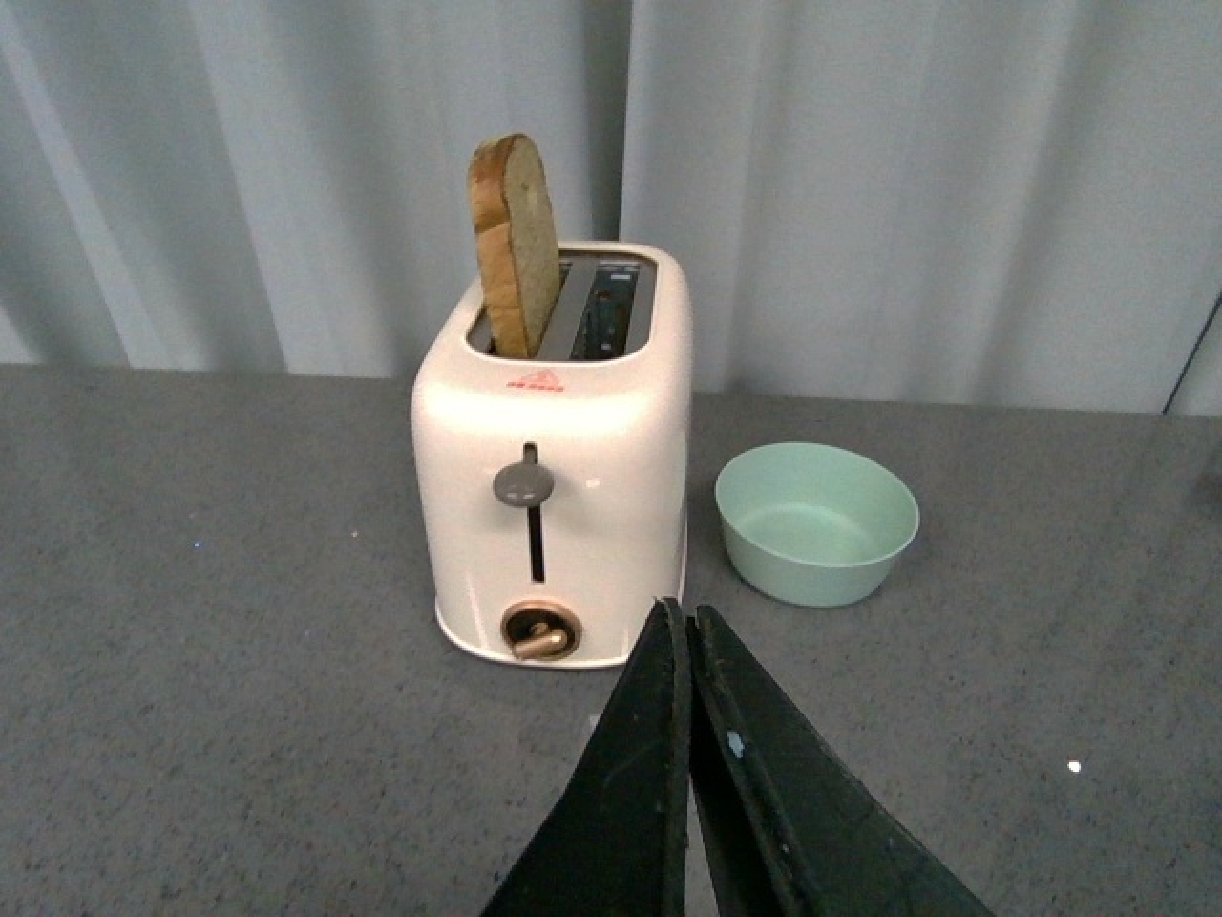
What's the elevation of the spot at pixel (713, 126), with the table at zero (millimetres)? about 222 mm
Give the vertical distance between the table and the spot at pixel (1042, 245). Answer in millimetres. about 146 mm
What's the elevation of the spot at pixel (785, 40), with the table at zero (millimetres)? about 275 mm
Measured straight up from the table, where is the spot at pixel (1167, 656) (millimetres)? about 0 mm
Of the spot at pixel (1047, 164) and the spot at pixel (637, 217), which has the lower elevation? the spot at pixel (637, 217)
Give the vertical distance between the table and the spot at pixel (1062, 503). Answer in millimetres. about 0 mm
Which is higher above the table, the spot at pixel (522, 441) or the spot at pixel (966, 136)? the spot at pixel (966, 136)
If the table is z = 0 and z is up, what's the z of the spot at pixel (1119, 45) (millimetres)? about 276 mm
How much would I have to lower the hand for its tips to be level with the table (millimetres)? about 232 mm
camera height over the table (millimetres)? about 305 mm
